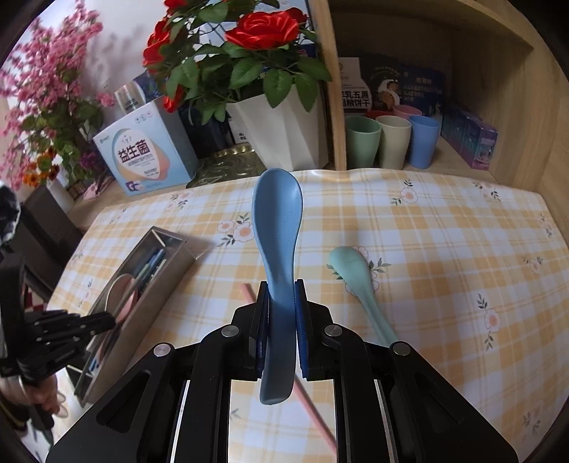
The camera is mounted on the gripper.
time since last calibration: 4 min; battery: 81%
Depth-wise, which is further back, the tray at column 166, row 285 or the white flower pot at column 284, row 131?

white flower pot

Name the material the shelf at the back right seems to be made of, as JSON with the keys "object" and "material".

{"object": "shelf", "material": "wood"}

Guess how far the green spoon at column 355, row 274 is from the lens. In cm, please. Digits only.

22.1

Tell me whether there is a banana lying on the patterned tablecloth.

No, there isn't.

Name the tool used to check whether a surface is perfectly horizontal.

A spirit level.

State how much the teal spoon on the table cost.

Can't tell from the photo.

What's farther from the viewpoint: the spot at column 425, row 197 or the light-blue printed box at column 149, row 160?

light-blue printed box at column 149, row 160

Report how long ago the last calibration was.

The last calibration was 4 minutes ago.

